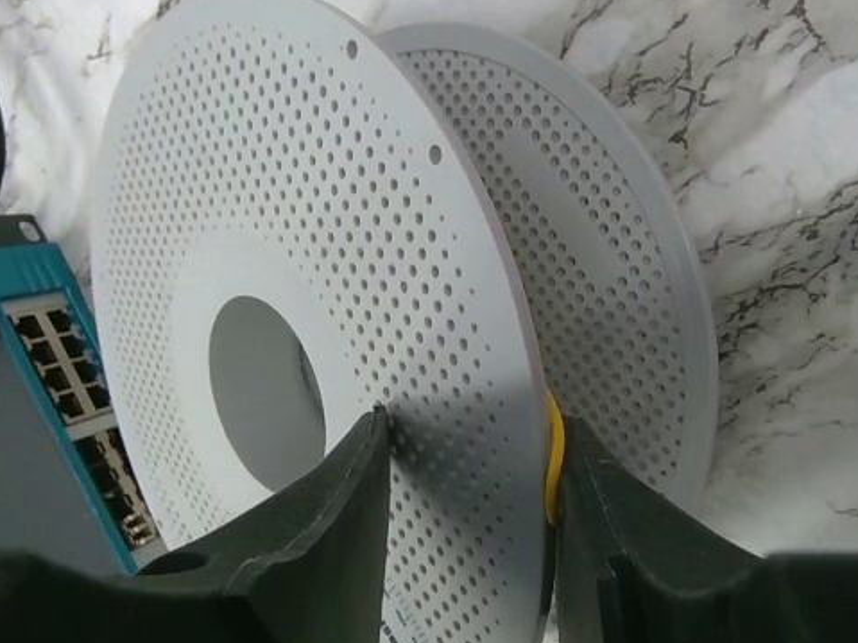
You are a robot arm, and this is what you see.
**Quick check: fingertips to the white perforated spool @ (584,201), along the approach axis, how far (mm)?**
72 mm.

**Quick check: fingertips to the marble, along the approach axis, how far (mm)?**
78 mm.

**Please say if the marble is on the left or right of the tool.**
Right.

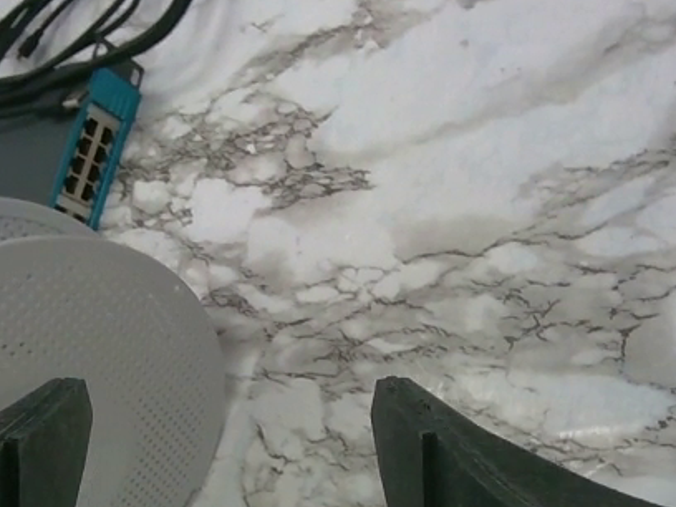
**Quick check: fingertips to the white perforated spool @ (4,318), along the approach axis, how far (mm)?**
64 mm.

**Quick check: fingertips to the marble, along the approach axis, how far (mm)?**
172 mm.

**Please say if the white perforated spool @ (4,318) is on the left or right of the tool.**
Left.

